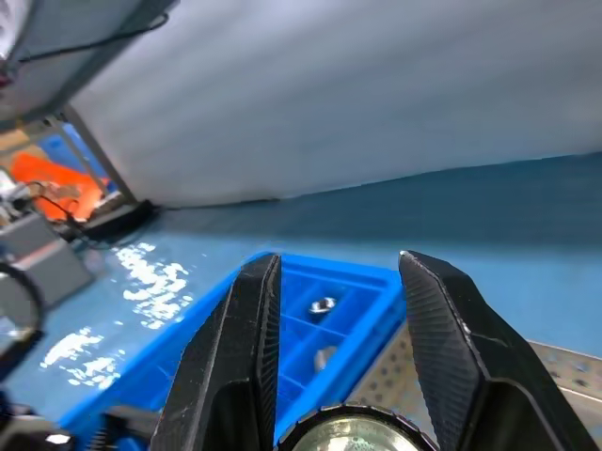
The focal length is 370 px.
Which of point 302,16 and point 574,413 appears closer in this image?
point 574,413

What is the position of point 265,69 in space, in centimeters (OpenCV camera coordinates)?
(-5.2, -27.6, 63.5)

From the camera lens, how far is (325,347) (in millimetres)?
320

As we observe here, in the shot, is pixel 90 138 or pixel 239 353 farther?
pixel 90 138

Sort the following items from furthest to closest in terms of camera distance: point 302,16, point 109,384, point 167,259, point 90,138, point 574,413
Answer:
1. point 90,138
2. point 167,259
3. point 302,16
4. point 109,384
5. point 574,413

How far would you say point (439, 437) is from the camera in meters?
0.07

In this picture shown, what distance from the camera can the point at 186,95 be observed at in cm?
78.6

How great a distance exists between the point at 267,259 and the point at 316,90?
0.57 metres

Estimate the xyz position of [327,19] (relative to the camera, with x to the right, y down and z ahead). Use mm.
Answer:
(46, -300, 521)

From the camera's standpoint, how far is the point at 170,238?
89.7cm

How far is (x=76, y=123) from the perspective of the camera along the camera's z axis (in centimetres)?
110.1

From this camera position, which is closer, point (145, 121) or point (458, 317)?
point (458, 317)

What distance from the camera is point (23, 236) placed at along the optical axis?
0.96 meters

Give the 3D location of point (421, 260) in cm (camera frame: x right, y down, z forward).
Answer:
(3.1, 0.8, 8.9)

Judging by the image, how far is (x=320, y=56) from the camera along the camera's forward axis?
56.5 cm

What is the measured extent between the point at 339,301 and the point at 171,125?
2.273 ft

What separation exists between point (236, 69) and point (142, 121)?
14.90 inches

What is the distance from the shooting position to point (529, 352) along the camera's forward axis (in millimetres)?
63

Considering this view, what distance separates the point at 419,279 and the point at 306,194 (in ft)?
2.29

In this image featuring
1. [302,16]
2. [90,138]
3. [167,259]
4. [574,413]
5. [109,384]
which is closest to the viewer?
[574,413]

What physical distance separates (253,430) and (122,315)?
659mm

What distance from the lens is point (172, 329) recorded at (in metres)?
0.40
